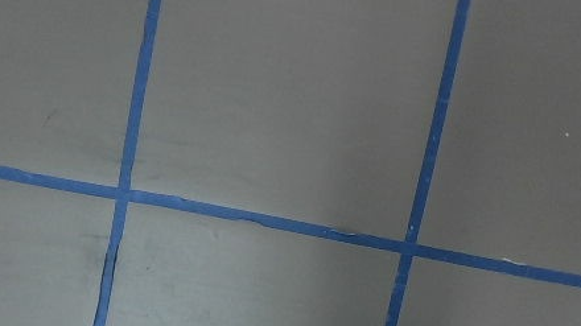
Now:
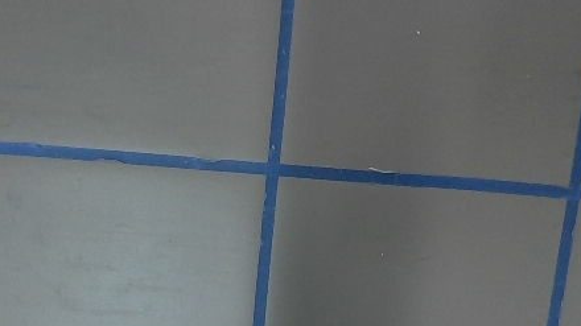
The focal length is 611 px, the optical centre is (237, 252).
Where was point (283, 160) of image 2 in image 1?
[419, 241]
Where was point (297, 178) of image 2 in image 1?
[431, 260]
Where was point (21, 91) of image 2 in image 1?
[173, 146]
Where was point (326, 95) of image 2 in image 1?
[470, 184]
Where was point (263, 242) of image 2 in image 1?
[389, 317]
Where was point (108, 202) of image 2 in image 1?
[243, 262]
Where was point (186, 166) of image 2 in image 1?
[324, 236]
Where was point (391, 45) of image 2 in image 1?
[539, 143]
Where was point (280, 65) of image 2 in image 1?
[429, 150]
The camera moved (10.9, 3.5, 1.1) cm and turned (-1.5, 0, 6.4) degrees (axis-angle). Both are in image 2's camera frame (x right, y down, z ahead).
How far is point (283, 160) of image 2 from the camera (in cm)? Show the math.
Match in image 1: (419, 241)
Lens distortion: small
Without the rotation = (419, 241) rotated by (1.5, 0, -6.4) degrees = (416, 205)
Parallax in x = 416 − 283 = 133 px
Pixels from centre = 416 − 237 = 179 px
Depth = (focal length × move right − pixels from centre × move ahead) / parallax = (611 × 10.9 − 179 × 1.1) / 133 = (6659.9 − 196.9) / 133 = 6463 / 133 = 48.6 cm
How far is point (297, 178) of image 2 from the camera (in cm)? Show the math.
Match in image 1: (431, 260)
Lens distortion: small
Without the rotation = (431, 260) rotated by (1.5, 0, -6.4) degrees = (430, 222)
Parallax in x = 430 − 297 = 133 px
Pixels from centre = 430 − 237 = 193 px
Depth = (focal length × move right − pixels from centre × move ahead) / parallax = (611 × 10.9 − 193 × 1.1) / 133 = (6659.9 − 212.3) / 133 = 6447.6 / 133 = 48.5 cm
